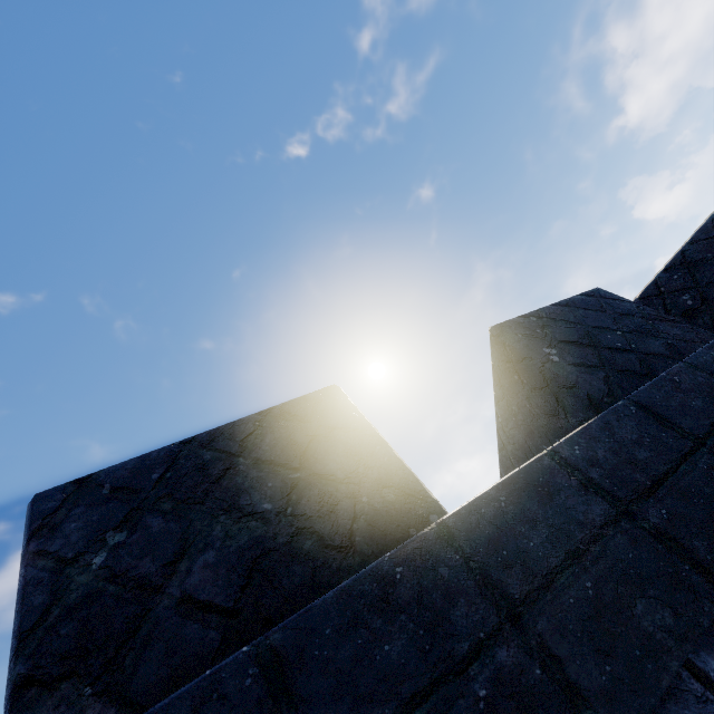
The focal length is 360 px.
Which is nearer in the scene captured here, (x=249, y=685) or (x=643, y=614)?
(x=249, y=685)

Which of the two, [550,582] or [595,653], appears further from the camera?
[550,582]

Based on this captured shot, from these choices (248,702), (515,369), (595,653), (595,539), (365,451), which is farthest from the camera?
(515,369)

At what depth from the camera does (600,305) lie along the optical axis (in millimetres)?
2779

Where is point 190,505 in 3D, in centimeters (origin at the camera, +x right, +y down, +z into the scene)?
(-62, 56, 133)

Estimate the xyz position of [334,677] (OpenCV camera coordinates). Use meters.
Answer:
(-0.05, 0.67, 0.75)

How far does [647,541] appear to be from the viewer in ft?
3.29

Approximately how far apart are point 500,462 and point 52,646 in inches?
104

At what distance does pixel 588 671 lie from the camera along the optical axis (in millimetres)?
771

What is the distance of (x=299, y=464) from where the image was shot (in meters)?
1.50

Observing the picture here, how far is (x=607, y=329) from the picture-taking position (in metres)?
2.48

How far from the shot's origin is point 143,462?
4.86ft

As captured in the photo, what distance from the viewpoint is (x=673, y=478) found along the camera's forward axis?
118 centimetres

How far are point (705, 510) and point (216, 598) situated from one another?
152 centimetres

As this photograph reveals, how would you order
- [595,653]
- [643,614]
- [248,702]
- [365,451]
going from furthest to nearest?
[365,451], [643,614], [595,653], [248,702]

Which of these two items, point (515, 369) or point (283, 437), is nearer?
point (283, 437)

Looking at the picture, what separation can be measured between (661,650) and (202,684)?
3.29 feet

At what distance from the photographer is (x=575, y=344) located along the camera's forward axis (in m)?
2.32

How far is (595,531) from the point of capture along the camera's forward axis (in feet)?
3.35

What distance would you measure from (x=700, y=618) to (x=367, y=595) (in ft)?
2.62

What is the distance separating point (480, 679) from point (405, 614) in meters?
0.19

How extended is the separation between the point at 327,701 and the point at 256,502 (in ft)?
2.39

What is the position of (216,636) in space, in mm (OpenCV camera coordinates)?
(-401, 800, 1021)
